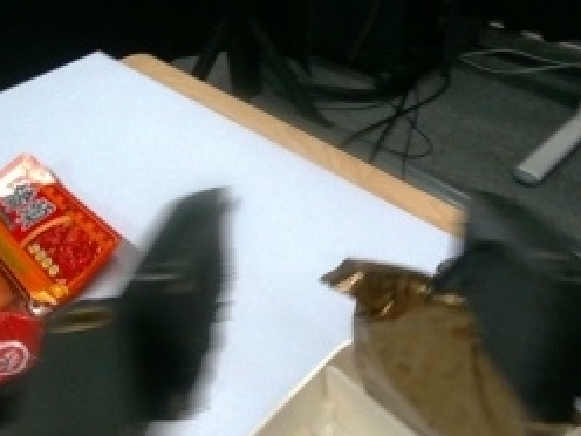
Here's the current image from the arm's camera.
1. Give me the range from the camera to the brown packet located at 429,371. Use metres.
0.191 m
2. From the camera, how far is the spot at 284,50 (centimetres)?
160.8 cm
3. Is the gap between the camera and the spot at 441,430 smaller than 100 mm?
Nope
